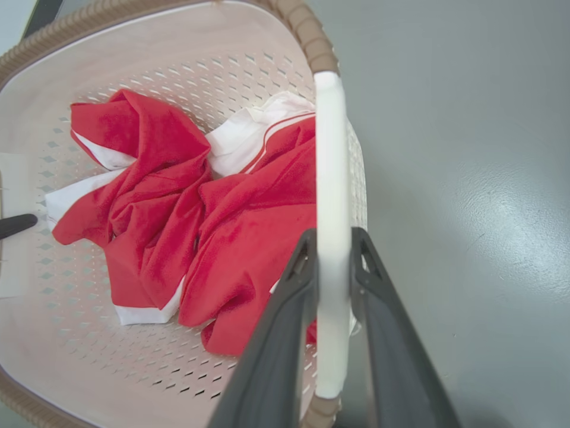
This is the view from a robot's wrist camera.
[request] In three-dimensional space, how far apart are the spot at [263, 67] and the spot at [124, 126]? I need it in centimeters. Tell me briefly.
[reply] It's about 13.2 cm.
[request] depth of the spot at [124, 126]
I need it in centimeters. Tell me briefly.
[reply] I'd estimate 24.6 cm.
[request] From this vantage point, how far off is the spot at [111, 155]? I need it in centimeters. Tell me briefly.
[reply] 25.6 cm.
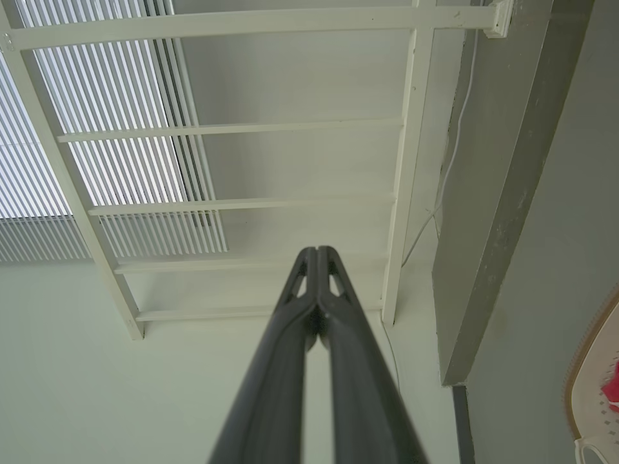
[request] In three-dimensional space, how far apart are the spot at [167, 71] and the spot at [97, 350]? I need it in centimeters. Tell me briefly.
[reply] It's about 96.5 cm.
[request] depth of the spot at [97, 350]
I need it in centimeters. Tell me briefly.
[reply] I'd estimate 108.9 cm.
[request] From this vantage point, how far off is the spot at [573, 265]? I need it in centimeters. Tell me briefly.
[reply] 57.8 cm.
